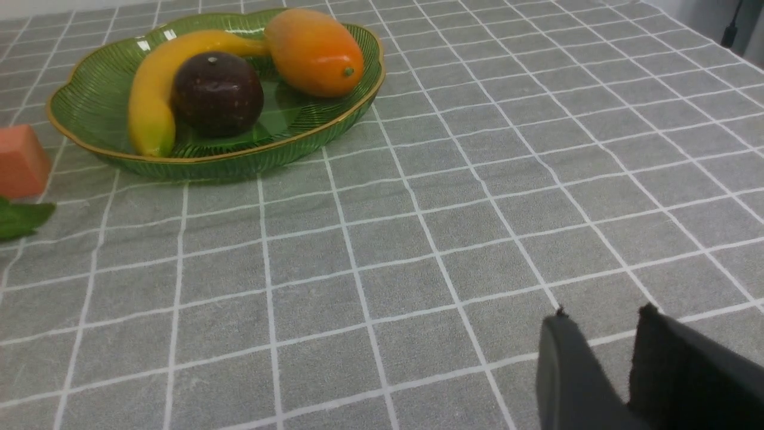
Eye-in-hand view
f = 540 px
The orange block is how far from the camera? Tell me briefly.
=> Roughly 36.3 centimeters.
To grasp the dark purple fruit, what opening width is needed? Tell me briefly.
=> Probably around 6.4 centimeters.
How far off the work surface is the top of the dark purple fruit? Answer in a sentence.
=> It reaches 5.4 centimeters.
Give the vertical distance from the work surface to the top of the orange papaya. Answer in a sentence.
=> Its top is 6.2 centimeters up.
